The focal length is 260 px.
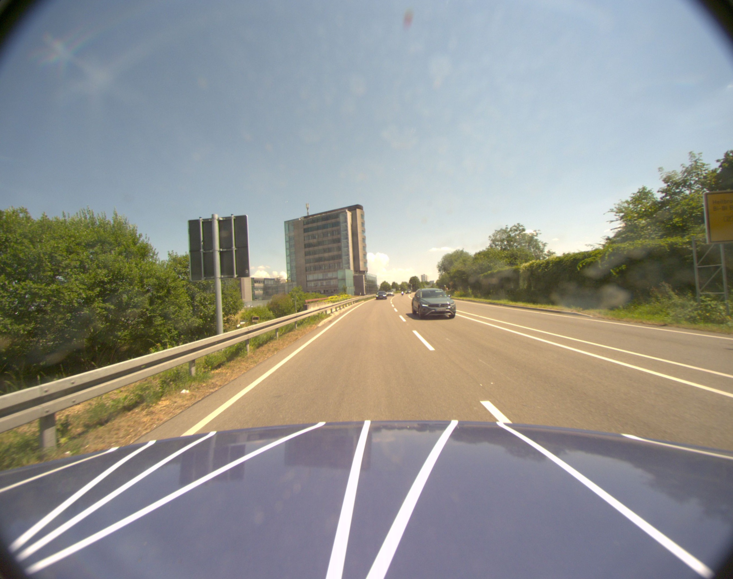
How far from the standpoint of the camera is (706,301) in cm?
982

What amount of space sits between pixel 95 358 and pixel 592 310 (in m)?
24.7

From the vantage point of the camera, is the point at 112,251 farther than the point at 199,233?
Yes

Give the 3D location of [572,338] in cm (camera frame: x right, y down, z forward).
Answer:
(631, 142, 795)

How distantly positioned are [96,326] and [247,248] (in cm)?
812

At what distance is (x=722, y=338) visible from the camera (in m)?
7.18

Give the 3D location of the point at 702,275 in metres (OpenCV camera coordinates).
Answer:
(14.24, -0.73, 10.95)

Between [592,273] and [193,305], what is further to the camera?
[193,305]

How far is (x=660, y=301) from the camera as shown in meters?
11.0

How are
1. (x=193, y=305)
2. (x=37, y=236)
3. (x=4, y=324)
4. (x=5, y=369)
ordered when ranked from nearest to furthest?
(x=4, y=324) → (x=37, y=236) → (x=5, y=369) → (x=193, y=305)

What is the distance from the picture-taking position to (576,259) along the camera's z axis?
15464 millimetres

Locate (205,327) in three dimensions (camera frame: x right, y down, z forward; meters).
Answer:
(-13.11, 2.87, 20.81)

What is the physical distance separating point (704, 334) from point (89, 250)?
74.4 ft

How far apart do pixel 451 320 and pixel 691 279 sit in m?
10.3

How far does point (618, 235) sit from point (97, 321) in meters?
29.5

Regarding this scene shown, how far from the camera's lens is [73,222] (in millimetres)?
12055

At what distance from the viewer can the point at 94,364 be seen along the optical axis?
529 inches

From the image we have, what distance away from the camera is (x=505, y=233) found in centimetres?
4468

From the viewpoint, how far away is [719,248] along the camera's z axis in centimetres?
1046

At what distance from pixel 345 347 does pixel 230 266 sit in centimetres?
552

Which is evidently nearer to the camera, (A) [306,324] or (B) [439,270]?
(A) [306,324]

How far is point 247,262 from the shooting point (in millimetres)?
8191

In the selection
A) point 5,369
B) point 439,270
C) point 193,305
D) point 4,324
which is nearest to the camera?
point 4,324
